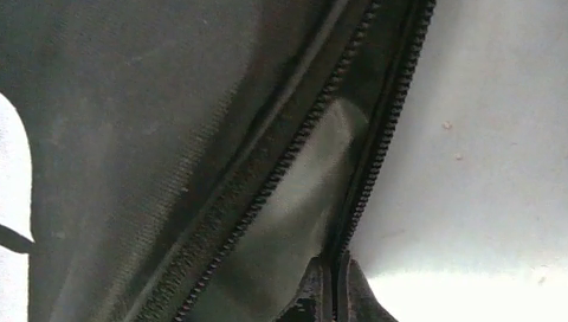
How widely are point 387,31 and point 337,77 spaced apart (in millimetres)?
14

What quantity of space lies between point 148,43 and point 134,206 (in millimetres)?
38

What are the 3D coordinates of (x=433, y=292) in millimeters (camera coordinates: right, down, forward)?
(41, 36, 135)

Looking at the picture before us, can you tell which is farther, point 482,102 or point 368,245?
point 368,245

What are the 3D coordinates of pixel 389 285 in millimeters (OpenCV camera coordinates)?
(30, 36, 141)

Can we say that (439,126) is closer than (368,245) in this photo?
Yes

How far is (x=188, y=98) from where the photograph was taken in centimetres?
11.6

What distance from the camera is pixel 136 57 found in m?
0.123

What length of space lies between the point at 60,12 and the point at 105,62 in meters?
0.016

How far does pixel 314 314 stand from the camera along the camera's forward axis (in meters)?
0.097

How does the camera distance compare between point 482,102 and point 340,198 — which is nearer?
point 482,102

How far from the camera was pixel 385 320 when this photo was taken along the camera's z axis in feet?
0.305

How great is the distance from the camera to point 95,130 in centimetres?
13.3

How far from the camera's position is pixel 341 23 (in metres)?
0.105

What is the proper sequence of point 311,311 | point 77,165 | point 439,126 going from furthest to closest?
point 77,165 > point 439,126 > point 311,311

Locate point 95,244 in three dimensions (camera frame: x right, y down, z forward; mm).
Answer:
(-49, 22, 138)

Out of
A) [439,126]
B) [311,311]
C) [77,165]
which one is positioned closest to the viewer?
[311,311]

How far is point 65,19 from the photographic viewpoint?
0.131 metres

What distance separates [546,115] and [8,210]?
0.148 metres

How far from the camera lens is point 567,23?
9.9cm

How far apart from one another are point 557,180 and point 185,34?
0.088 metres

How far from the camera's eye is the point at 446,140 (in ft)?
0.392
